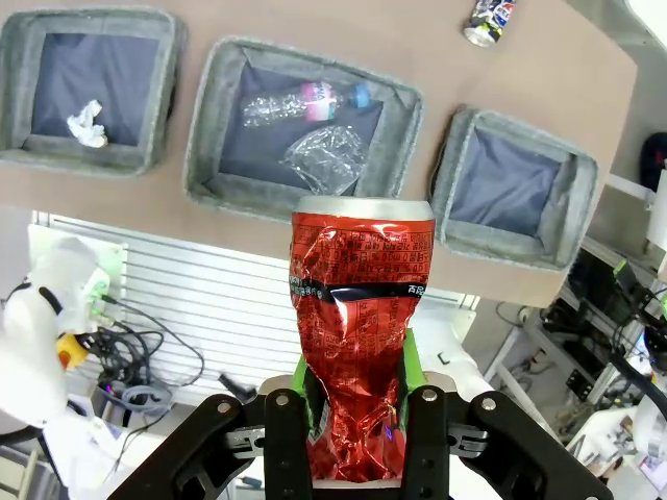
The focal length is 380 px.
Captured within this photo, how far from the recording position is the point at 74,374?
78.0 centimetres

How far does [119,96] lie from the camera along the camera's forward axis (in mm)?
446

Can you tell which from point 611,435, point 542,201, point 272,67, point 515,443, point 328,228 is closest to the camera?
point 515,443

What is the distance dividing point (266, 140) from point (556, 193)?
0.518 m

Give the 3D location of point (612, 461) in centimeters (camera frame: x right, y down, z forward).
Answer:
(143.0, 107.2, 137.5)

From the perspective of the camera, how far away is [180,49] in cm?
42.7

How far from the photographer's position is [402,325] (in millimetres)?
126

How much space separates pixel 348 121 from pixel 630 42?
2011mm

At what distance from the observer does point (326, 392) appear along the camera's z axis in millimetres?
126

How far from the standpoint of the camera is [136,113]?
46.1 centimetres

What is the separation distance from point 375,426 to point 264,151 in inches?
18.23

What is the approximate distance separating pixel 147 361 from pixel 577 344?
1.921 metres

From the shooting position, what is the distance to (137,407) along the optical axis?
2.638ft

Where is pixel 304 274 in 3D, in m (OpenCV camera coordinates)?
(-0.010, 0.006, 0.121)

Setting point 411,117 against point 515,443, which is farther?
point 411,117

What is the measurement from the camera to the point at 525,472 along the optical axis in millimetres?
81

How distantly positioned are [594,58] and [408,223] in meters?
0.731

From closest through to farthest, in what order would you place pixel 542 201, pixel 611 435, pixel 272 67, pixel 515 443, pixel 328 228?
pixel 515 443, pixel 328 228, pixel 272 67, pixel 542 201, pixel 611 435

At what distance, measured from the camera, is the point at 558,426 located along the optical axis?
2.602 m

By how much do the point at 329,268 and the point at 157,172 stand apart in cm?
48.9

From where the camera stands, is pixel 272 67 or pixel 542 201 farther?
pixel 542 201

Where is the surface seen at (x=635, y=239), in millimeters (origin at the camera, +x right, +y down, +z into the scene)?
(1930, -110, 1914)

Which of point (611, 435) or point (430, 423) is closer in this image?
point (430, 423)
